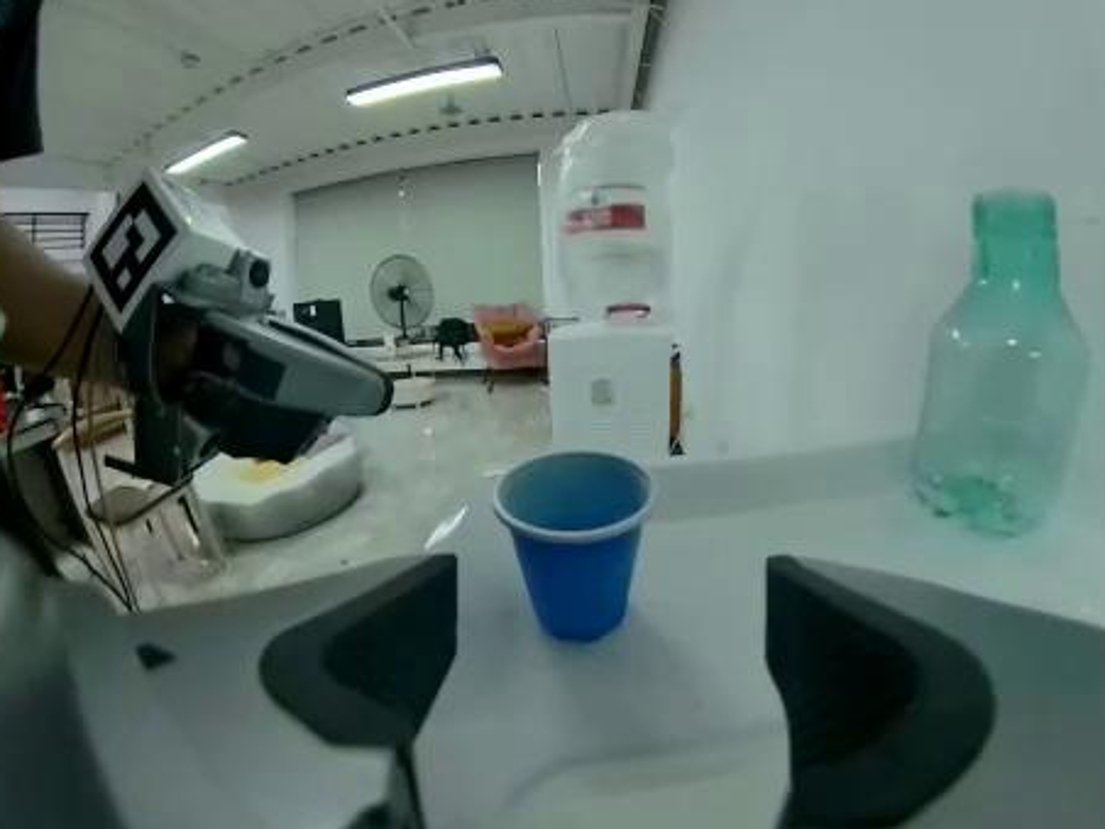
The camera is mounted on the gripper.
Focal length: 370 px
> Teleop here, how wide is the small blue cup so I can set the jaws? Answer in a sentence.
I'd say 5.3 centimeters.
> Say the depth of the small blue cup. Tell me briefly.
13.5 centimeters from the camera.
